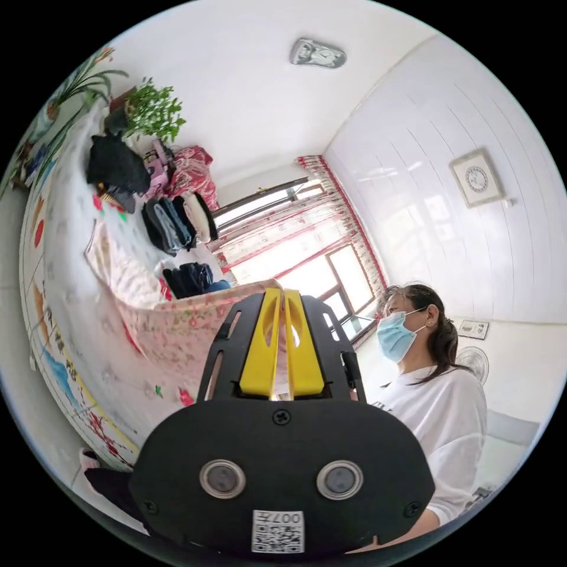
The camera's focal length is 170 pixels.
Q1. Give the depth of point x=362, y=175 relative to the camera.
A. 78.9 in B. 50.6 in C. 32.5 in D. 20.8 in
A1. A. 78.9 in

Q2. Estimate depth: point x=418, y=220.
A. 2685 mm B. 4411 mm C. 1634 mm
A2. C. 1634 mm

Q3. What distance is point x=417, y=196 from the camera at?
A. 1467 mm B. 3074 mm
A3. A. 1467 mm

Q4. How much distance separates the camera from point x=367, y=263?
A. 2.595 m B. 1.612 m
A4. A. 2.595 m

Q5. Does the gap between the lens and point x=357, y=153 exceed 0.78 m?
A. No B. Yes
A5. B. Yes

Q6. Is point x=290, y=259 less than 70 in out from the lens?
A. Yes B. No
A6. B. No

